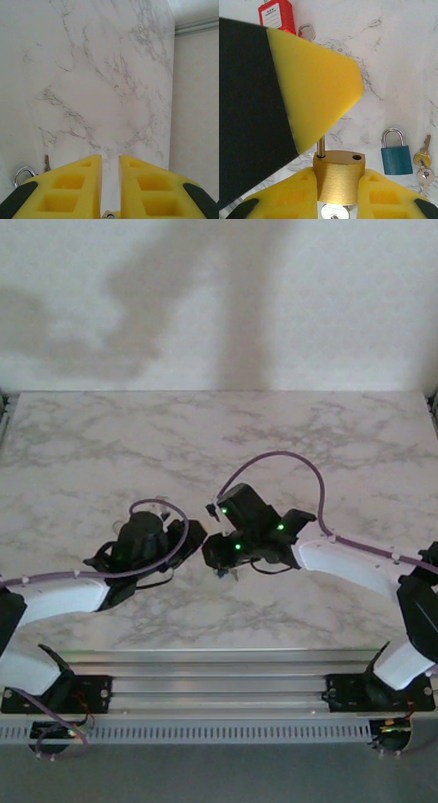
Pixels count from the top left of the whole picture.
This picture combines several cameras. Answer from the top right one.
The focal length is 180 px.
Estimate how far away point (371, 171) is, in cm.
8.9
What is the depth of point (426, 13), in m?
0.16
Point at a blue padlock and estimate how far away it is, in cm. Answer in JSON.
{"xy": [394, 157], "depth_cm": 15.9}
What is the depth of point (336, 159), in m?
0.09
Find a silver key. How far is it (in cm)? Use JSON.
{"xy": [335, 212], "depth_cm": 9.9}
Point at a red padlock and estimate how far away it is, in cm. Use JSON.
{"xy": [277, 16], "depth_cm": 20.8}
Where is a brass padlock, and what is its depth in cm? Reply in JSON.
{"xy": [337, 178], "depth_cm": 8.3}
